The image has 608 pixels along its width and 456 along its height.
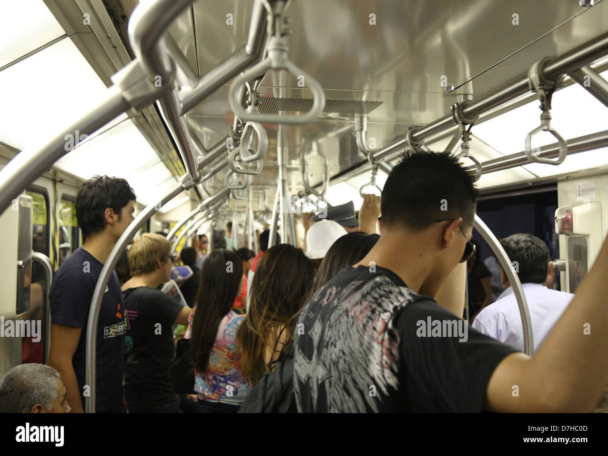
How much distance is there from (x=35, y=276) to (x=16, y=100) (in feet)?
4.36

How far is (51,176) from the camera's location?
3913 mm

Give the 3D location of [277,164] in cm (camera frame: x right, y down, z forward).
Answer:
(-32, -77, 575)

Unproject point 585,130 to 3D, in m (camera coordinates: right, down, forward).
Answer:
(1.96, -0.68, 3.32)

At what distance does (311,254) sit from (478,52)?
1869 mm

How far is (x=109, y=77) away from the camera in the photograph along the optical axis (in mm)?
2522

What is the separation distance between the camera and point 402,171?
1.33m

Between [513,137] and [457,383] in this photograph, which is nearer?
[457,383]

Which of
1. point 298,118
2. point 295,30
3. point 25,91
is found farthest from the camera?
point 25,91

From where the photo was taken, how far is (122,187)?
255 centimetres

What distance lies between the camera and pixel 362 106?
113 inches

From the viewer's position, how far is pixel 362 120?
3.08 m

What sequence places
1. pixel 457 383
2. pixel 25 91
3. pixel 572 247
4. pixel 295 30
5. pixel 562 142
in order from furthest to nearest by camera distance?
pixel 572 247 > pixel 25 91 > pixel 295 30 > pixel 562 142 > pixel 457 383

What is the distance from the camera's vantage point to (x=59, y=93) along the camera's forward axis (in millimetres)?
2743

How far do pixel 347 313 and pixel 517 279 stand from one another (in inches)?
55.2

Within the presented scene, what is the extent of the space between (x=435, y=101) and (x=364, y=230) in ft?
3.05

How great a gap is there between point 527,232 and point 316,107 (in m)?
4.23

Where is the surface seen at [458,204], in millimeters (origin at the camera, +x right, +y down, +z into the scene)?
(412, -62, 1272)

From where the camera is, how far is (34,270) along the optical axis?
3348 millimetres

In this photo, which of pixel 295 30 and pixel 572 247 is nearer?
pixel 295 30

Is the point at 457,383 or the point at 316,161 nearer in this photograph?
the point at 457,383

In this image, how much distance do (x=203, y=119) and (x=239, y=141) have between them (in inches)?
60.4

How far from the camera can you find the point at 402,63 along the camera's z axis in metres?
2.15
